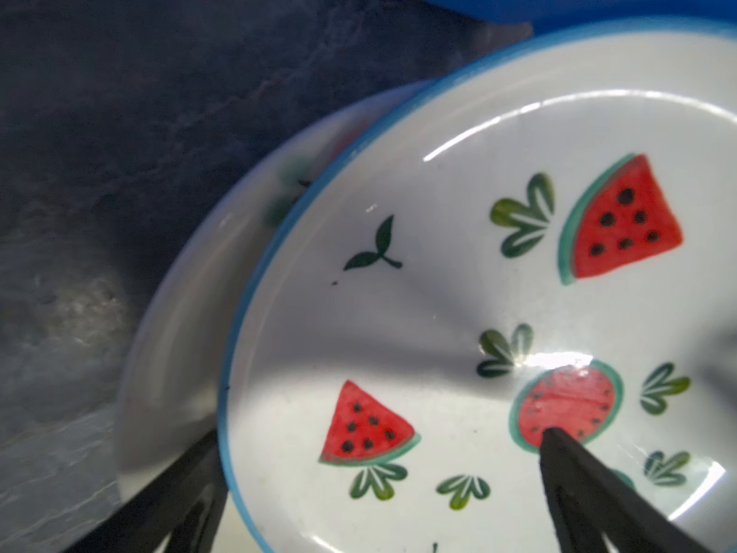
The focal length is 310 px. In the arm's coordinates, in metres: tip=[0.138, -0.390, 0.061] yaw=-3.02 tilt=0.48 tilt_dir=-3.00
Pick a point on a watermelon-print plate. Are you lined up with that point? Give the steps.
Watermelon-print plate: at (547, 258)
Where the gripper would land: (368, 436)
Offset right in the image: about 0.052 m
Offset up in the image: about 0.051 m
Image right, in the arm's axes = (cos(yaw), sin(yaw)) = (cos(-3.02), sin(-3.02)) = (-0.993, -0.121)
Image up, in the arm's axes = (-sin(yaw), cos(yaw)) = (0.121, -0.993)
Move = offset right * image right + offset up * image up = 0.052 * (-0.993, -0.121) + 0.051 * (0.121, -0.993) = (-0.045, -0.057) m
Goal = tip + move = (0.138, -0.390) + (-0.045, -0.057) = (0.093, -0.447) m
Length of the move = sqrt((-0.045)^2 + (-0.057)^2) = 0.073 m
Lined up (within 0.02 m)? 0.073 >= 0.02, so no
